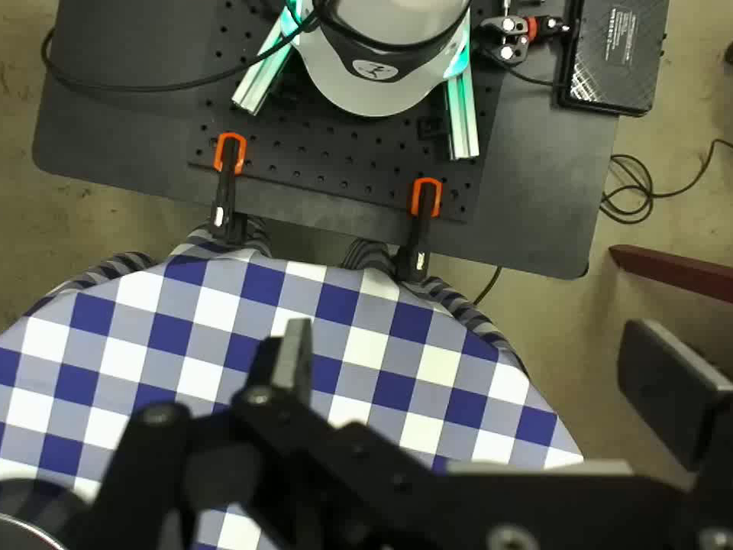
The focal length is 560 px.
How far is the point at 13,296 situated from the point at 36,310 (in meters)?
0.893

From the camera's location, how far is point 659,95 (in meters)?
1.345

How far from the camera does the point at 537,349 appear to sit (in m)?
1.370

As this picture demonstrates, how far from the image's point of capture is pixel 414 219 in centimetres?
57.0

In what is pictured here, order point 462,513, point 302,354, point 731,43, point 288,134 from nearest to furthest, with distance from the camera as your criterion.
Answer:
point 462,513 < point 302,354 < point 288,134 < point 731,43

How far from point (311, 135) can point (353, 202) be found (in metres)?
0.080

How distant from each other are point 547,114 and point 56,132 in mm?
506

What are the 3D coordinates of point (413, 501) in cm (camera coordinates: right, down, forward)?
(0.7, 3.3, 8.2)

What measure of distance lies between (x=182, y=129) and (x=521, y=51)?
35.0 cm

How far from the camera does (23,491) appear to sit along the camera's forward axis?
585 mm

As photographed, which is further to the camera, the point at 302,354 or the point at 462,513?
the point at 302,354

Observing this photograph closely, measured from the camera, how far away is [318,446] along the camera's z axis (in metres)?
0.094

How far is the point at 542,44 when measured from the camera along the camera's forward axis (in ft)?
1.877

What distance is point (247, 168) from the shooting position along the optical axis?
0.569 meters

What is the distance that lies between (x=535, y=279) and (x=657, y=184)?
370 millimetres

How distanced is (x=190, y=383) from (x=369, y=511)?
597mm

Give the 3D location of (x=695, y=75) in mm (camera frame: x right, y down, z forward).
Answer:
(781, -475, 1345)

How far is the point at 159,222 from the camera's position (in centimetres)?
137.1

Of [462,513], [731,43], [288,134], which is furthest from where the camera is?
[731,43]

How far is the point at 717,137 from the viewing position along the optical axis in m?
1.356

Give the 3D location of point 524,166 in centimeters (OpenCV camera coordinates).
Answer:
(16.5, -11.4, 58.8)

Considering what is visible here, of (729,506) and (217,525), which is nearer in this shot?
(729,506)

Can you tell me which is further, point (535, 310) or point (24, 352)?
point (535, 310)
